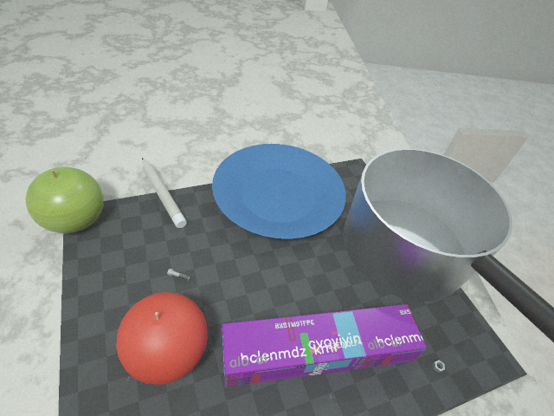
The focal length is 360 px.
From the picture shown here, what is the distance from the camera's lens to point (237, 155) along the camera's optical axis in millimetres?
531

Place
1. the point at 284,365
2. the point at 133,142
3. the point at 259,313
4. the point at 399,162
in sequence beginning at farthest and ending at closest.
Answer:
the point at 133,142 > the point at 399,162 > the point at 259,313 > the point at 284,365

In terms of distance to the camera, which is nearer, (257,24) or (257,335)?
(257,335)

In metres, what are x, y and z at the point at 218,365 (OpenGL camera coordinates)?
(-0.057, -0.153, -0.346)

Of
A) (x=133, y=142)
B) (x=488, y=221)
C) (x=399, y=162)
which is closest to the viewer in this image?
(x=488, y=221)

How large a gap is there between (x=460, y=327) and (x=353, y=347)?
0.151m

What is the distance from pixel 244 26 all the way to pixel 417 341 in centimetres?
84.9

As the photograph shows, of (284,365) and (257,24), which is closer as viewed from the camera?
(284,365)

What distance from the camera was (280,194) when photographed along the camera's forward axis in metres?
0.507

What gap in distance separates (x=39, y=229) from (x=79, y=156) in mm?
138

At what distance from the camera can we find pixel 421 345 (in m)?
0.344

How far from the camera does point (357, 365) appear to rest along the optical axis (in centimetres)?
34.7

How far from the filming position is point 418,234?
48.5cm

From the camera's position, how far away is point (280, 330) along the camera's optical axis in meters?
0.338

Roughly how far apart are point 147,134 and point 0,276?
286 mm

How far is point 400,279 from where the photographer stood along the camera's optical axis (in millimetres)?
397

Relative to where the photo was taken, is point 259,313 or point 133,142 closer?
point 259,313

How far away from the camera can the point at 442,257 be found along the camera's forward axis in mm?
351

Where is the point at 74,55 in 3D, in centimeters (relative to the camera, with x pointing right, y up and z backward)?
(-40.9, 30.7, -71.8)

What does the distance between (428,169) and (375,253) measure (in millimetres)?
160

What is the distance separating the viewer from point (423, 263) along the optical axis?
364mm

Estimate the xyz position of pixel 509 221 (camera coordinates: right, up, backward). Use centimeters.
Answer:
(25.5, -1.5, -38.9)

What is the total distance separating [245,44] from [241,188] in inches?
19.25
